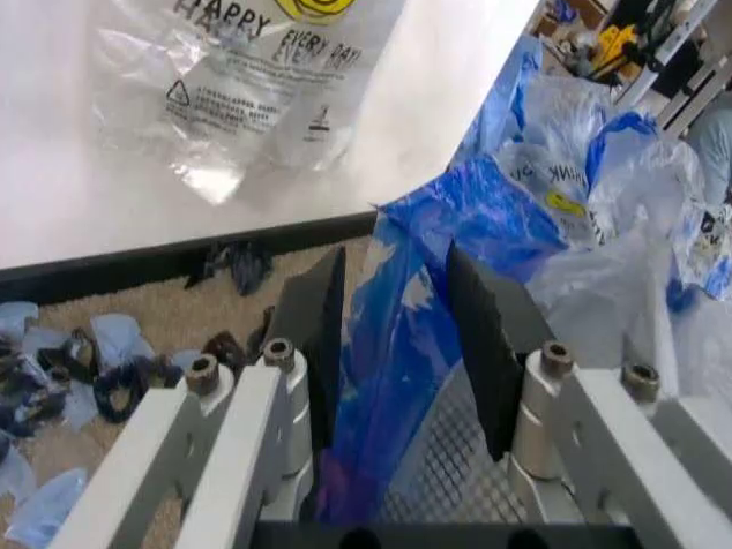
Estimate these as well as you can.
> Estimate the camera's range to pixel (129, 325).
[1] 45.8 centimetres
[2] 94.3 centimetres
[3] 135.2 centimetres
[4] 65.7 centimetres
[1] 45.8 centimetres
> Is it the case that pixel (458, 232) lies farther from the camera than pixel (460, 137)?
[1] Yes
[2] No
[2] No
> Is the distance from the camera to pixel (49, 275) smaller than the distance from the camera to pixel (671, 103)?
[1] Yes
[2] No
[1] Yes
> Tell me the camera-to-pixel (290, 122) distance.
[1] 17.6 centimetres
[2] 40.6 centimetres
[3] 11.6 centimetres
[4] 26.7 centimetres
[2] 40.6 centimetres
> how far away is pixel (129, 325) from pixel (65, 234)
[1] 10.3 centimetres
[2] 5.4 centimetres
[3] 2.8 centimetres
[1] 10.3 centimetres
